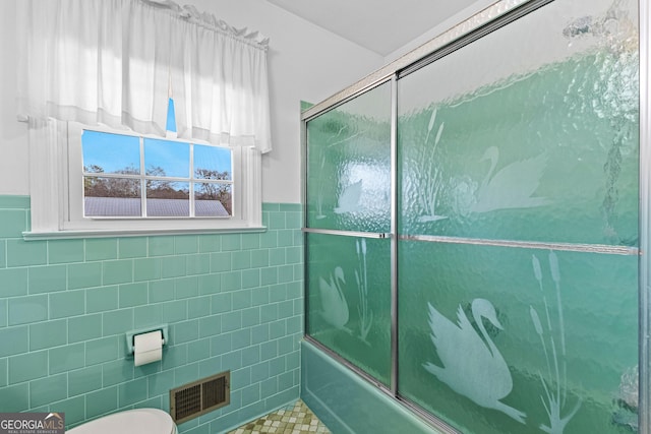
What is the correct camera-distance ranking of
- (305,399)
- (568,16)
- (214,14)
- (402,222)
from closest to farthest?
1. (568,16)
2. (402,222)
3. (214,14)
4. (305,399)

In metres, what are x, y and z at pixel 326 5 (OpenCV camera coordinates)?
(0.00, -1.31, 1.83)

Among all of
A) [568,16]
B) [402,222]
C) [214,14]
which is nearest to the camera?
[568,16]

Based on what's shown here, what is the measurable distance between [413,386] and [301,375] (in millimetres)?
923

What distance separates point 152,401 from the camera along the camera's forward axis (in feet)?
4.83

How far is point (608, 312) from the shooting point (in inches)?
30.8

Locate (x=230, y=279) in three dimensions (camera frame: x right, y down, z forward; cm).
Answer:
(-54, 36, 169)

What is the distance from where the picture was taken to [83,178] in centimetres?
134

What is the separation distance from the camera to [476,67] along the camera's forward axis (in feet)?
3.42

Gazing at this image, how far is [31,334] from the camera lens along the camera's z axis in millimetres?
1209

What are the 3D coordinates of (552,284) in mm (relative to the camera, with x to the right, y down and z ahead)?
(673, 199, 875)

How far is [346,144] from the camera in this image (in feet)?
5.45

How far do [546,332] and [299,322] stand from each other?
4.65 ft

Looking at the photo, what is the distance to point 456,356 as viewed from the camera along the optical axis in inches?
44.0

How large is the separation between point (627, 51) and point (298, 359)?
206 cm

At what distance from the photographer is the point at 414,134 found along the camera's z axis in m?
1.25

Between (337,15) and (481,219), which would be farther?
(337,15)

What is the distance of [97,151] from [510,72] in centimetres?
172

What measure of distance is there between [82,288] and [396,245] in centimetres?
140

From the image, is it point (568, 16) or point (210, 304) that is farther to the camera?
point (210, 304)

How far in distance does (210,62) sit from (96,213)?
936mm

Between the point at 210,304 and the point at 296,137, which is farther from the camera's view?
the point at 296,137

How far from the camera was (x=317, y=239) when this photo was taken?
1889 millimetres
